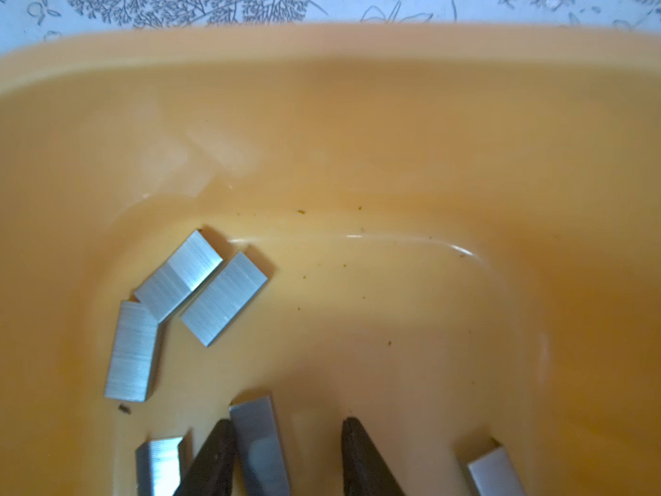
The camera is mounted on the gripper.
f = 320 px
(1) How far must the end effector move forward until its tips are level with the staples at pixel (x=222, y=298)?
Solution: Still 0.020 m.
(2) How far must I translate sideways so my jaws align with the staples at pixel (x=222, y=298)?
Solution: For the staples at pixel (x=222, y=298): 0.018 m left.
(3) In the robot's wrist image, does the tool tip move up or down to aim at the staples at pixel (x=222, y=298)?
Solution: Move up in the image.
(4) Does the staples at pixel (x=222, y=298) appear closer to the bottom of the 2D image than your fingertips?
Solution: No.
